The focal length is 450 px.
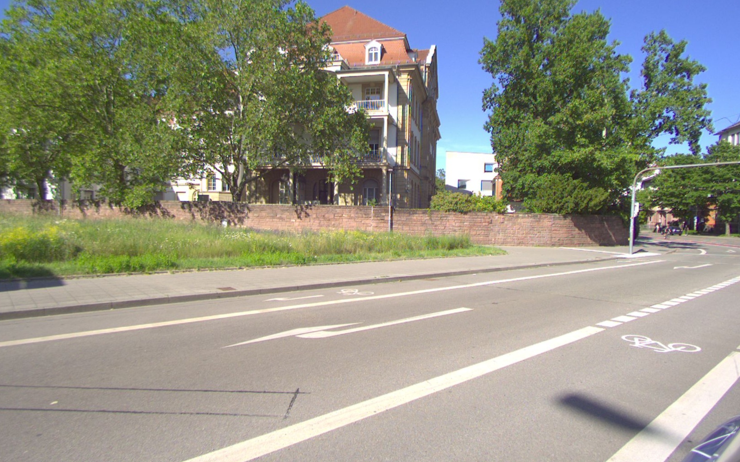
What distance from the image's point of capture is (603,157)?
31.2 metres

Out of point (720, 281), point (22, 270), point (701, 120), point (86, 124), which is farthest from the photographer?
point (86, 124)

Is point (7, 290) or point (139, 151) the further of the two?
point (139, 151)

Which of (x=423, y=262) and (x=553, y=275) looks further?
(x=423, y=262)

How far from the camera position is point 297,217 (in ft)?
102

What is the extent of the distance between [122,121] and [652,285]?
29279 millimetres

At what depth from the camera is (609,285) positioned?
12561mm

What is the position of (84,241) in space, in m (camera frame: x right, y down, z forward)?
(-7.59, 0.27, 11.57)

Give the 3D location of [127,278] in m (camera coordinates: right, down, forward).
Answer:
(-5.54, 1.04, 9.97)

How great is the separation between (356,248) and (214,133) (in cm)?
1894

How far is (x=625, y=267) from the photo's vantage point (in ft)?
59.2

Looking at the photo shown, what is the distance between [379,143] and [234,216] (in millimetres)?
16779

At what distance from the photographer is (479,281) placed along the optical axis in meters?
12.8

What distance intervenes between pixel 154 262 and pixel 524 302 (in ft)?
29.2

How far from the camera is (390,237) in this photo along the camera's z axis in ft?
65.2

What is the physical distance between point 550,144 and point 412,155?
14.9 m

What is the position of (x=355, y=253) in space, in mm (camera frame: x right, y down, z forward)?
(-588, 834, 17249)

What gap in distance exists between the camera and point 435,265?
15718 millimetres

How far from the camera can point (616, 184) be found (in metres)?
32.8

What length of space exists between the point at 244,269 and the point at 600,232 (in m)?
31.0

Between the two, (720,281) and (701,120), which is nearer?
(720,281)

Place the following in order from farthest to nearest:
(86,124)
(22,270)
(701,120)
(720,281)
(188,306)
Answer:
(86,124) → (701,120) → (720,281) → (22,270) → (188,306)

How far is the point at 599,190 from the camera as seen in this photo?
32.0 m
